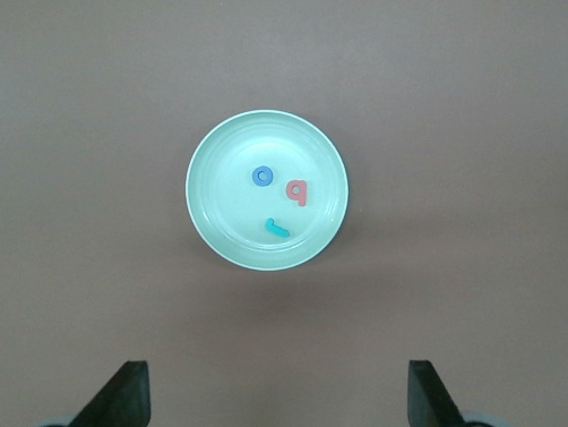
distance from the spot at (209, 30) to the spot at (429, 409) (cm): 51
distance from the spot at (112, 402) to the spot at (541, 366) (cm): 63
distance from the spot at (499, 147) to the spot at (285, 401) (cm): 44
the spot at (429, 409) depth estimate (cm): 12
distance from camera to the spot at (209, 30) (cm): 53
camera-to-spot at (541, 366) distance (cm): 59
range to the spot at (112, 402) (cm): 13
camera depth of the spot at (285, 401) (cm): 61
